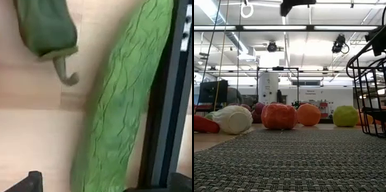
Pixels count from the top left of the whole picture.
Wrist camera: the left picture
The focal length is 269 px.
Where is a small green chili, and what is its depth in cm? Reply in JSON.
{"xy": [42, 21], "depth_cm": 14.0}
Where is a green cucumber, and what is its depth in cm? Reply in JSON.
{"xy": [118, 122], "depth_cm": 17.1}
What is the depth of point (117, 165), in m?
0.178
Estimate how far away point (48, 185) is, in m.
0.201
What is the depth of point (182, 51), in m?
0.185
